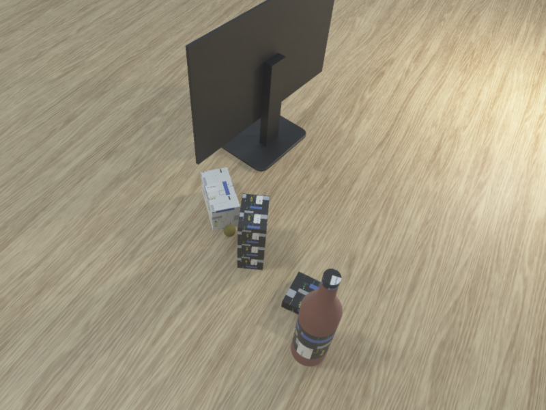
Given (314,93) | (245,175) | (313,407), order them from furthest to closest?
(314,93) > (245,175) > (313,407)

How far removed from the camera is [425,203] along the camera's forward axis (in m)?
1.256

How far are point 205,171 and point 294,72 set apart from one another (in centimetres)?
38.1

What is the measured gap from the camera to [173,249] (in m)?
1.115

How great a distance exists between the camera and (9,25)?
1642mm

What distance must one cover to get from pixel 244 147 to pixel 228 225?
28.9 centimetres

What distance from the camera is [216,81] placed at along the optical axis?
102.5cm

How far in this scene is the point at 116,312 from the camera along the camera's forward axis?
1005mm

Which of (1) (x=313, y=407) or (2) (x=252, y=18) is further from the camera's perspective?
(2) (x=252, y=18)

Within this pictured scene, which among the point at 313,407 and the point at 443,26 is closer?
the point at 313,407

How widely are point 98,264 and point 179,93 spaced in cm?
63.7

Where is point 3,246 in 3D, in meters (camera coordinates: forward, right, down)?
(1.089, -0.627, 0.096)

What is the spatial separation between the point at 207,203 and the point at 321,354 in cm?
45.5

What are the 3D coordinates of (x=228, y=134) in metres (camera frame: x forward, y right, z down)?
(1.188, -0.112, -0.180)

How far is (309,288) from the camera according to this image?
1042 mm

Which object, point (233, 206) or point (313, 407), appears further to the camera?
point (233, 206)

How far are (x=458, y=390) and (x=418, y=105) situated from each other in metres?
0.903

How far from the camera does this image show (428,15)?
1877mm

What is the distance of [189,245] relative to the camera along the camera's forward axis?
3.686 ft

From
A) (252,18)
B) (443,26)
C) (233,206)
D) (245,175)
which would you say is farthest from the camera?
(443,26)

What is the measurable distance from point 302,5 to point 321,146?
15.56 inches

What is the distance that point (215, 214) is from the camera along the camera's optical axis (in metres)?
1.104

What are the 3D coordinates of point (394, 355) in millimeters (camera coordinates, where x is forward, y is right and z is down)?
(986, 257, 318)
